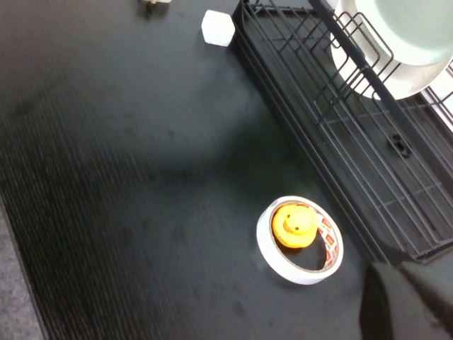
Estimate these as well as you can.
### Hit the tape roll sideways toward the farthest side edge of the frame. Which way is that, left or right?
left

### The yellow duck is smaller than the tape roll in real life: true or false?
true

### Which would be more likely to stick out past the edges of a small coaster if placed on it, the tape roll or the yellow duck?
the tape roll

